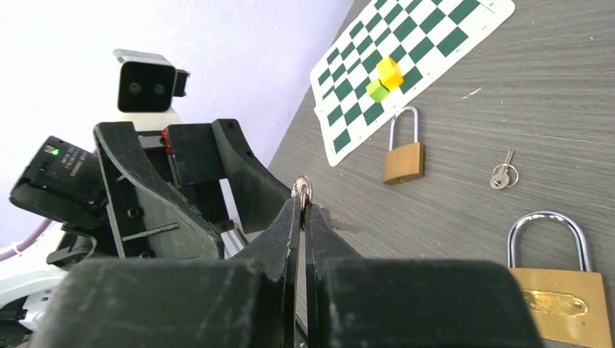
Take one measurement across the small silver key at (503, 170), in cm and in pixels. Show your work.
True span ≈ 4.4 cm
Edges: (497, 189), (511, 149)
Span in the image = √((511 - 497)² + (189 - 149)²) = 42 px
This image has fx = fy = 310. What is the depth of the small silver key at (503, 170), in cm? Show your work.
Distance from the camera = focal length × true span / span in the image = 310 × 4.4 / 42 = 32.5 cm
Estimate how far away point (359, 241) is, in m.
0.427
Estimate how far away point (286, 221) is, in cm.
11.6
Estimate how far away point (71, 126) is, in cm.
60.0
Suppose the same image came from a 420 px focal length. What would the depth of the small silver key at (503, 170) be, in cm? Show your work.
Distance from the camera = focal length × true span / span in the image = 420 × 4.4 / 42 = 44.0 cm
